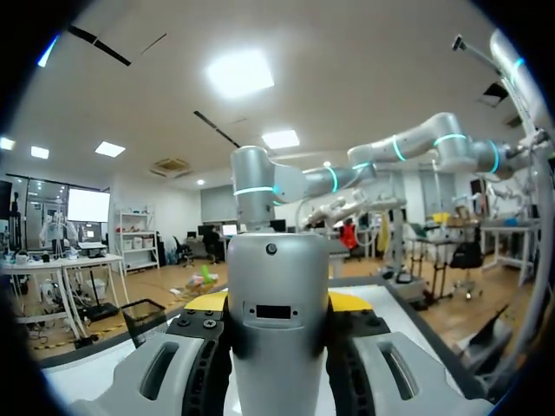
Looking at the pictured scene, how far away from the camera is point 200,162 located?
3918mm

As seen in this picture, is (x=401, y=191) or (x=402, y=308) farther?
(x=401, y=191)

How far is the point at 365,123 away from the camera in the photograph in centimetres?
265.2

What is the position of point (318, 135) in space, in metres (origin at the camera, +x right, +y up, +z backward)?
(0.689, 1.468, -3.162)

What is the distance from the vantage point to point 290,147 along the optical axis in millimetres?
3654

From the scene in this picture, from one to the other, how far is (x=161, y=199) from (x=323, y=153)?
468.8 centimetres

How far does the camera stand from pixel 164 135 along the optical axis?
2482mm

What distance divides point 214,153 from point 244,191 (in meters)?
3.665

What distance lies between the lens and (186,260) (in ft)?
16.215

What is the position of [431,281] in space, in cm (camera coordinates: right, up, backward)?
(216.2, -96.8, -186.6)

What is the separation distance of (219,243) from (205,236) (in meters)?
0.486

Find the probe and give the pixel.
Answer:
[277, 321]

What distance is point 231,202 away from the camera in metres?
5.685

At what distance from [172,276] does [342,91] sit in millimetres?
4629

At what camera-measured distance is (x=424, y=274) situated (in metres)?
2.178

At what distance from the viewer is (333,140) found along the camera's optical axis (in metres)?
3.369

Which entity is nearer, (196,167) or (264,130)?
(264,130)

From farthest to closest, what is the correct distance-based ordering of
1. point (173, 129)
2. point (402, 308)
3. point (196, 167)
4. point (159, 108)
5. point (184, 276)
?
1. point (196, 167)
2. point (184, 276)
3. point (173, 129)
4. point (159, 108)
5. point (402, 308)
